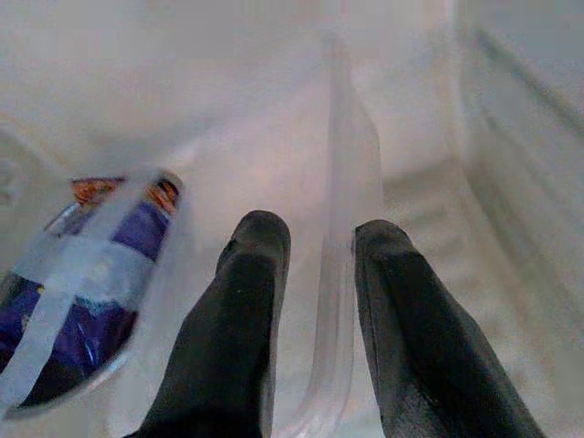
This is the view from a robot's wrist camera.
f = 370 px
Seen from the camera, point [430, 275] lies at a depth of 7.2cm.
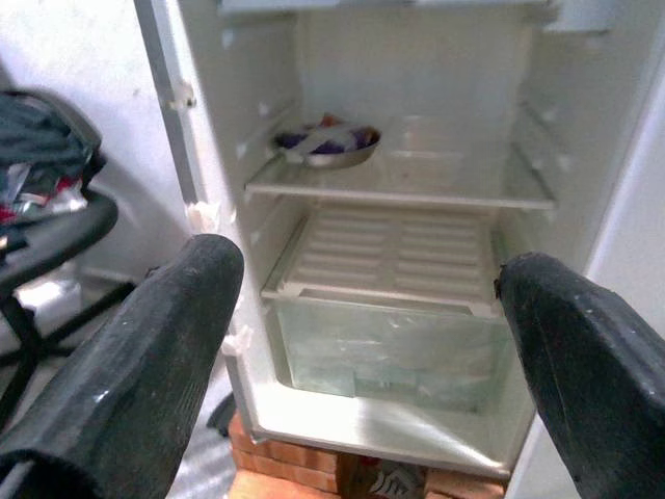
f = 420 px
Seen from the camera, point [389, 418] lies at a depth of 68.1cm.
